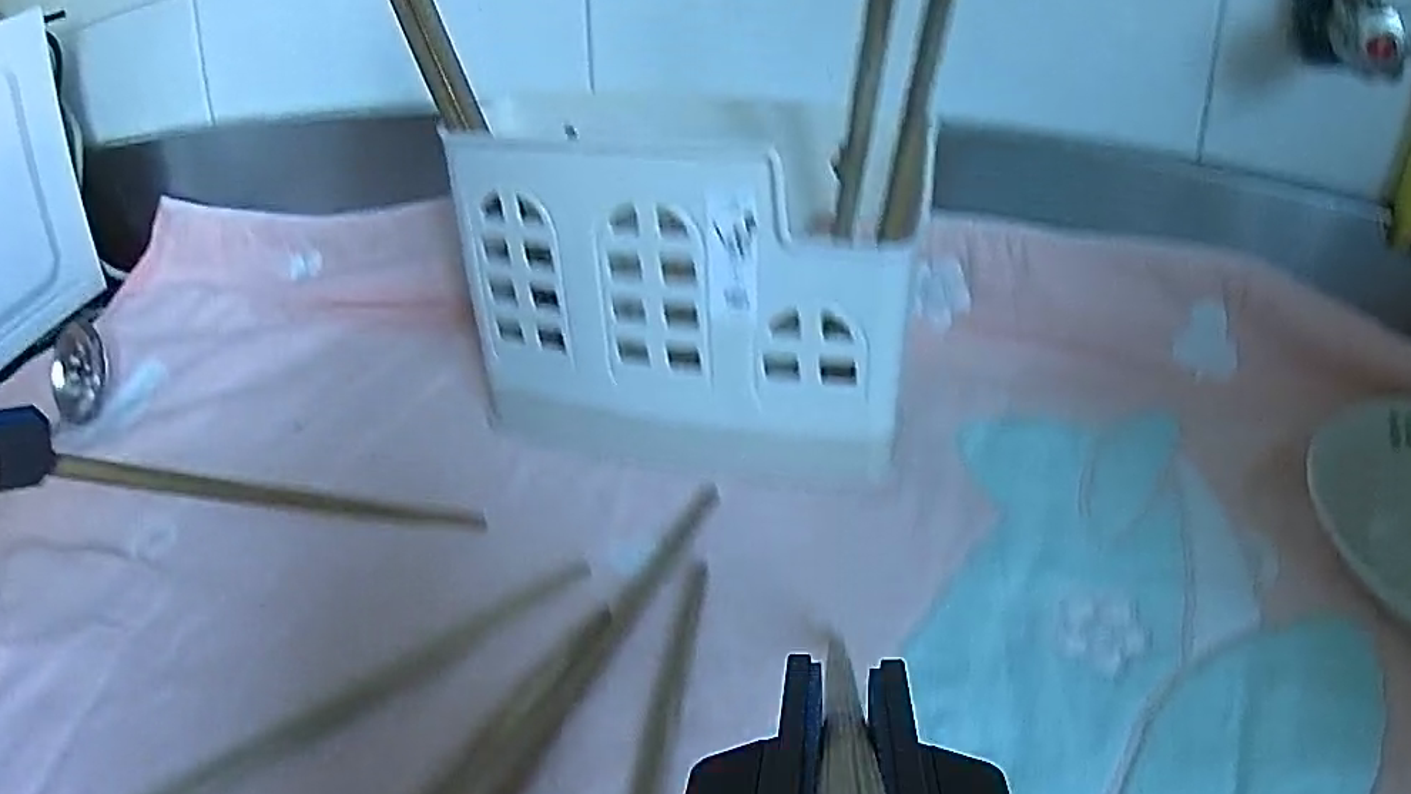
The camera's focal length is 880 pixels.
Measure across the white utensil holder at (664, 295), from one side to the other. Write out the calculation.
Physical size ≈ 15.5 cm
Edge pixels: (664, 462), (685, 97)
Size in pixels = √((685 - 664)² + (462 - 97)²) = 366 px
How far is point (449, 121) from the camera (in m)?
0.301
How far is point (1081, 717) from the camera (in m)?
0.271
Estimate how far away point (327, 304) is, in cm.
46.6
